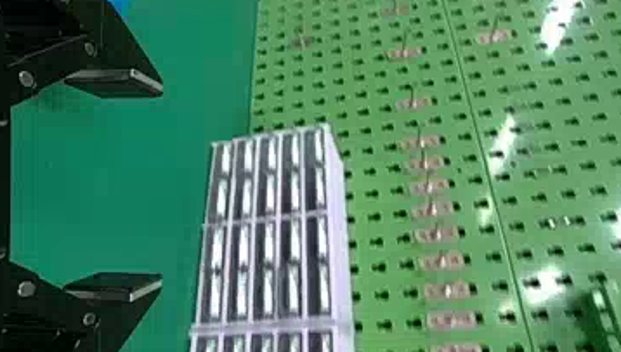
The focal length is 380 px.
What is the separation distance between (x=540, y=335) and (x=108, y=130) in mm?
682

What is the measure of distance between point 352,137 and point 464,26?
0.390 m

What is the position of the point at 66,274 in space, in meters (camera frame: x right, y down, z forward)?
(-0.238, 0.097, 0.370)

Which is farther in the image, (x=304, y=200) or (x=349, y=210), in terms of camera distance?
(x=349, y=210)

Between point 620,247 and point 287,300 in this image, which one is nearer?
point 287,300

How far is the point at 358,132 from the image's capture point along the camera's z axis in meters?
0.816

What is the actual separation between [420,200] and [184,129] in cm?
44.3

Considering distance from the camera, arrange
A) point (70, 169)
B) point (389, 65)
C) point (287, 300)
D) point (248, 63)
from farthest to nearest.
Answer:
point (248, 63) > point (389, 65) > point (287, 300) > point (70, 169)

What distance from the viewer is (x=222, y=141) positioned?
2.320 ft

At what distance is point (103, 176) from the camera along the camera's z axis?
17.21 inches

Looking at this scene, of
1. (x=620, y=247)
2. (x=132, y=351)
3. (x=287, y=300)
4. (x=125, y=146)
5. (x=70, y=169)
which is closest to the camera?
(x=70, y=169)

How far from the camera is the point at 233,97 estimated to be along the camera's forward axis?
2.752 ft

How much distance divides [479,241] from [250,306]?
1.336ft

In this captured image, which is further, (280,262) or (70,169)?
(280,262)

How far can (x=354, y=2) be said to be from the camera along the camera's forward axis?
1002 millimetres

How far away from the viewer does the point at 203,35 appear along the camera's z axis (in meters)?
0.741

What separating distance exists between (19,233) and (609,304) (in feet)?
2.302

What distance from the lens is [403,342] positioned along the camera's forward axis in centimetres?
60.8

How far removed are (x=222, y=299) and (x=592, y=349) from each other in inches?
22.38

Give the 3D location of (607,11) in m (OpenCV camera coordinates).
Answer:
(0.648, -0.360, 0.792)

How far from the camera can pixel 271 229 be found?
590 mm

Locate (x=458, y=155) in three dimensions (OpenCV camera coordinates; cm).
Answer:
(29.4, -4.1, 73.2)

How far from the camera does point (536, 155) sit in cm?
69.2
